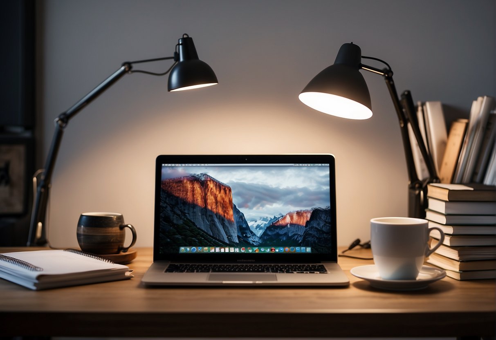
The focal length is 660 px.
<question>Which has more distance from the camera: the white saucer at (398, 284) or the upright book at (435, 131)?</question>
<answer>the upright book</answer>
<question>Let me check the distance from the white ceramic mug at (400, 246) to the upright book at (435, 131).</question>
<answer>approximately 0.37 m</answer>
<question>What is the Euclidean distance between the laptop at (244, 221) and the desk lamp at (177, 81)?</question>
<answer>approximately 0.28 m</answer>
